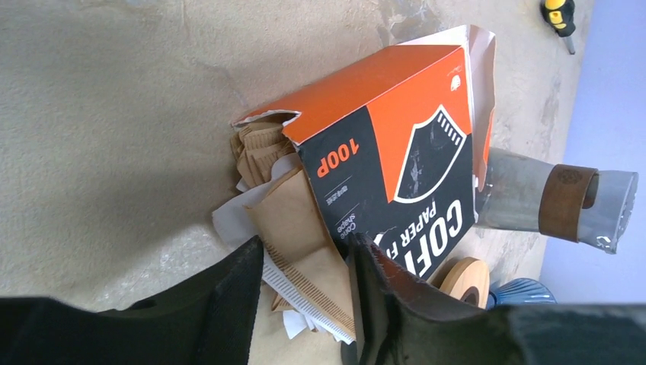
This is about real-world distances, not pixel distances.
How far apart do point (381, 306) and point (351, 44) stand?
170 mm

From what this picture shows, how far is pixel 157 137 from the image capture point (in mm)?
138

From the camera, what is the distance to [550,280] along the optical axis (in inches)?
27.82

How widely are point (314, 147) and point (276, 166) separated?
17 millimetres

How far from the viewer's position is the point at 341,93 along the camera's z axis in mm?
154

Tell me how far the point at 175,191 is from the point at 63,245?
0.045m

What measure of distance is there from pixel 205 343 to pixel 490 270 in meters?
0.475

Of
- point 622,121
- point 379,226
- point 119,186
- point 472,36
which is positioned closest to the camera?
point 119,186

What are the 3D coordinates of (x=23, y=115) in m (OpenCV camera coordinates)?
(-0.103, -0.024, 0.109)

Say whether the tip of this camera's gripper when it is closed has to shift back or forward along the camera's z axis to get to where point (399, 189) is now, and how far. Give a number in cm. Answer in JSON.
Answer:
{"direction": "forward", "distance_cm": 2.6}

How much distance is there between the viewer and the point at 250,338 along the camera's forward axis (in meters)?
0.118

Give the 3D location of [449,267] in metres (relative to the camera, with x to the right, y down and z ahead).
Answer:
(0.135, 0.091, 0.362)

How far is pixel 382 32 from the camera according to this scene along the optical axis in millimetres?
220

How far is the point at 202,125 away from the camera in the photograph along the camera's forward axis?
0.150 metres

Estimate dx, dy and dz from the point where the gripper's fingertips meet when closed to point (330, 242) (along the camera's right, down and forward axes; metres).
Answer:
(0.009, 0.001, -0.003)

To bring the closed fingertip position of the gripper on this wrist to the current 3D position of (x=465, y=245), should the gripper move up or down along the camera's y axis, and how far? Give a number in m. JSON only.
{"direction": "down", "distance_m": 0.047}

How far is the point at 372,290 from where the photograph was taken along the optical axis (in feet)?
0.296

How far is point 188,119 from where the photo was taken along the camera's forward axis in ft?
0.478

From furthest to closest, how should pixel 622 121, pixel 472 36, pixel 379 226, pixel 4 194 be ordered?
pixel 622 121, pixel 472 36, pixel 379 226, pixel 4 194

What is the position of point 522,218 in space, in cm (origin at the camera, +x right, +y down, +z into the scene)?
(18.3, 3.1, 30.5)

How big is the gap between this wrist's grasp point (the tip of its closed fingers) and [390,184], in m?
0.050

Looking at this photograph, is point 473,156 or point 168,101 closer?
point 168,101

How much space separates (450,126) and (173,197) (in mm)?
158

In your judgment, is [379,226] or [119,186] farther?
[379,226]

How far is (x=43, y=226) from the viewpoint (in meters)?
0.118

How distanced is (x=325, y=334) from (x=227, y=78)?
18.5cm

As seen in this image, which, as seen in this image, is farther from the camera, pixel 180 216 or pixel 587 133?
pixel 587 133
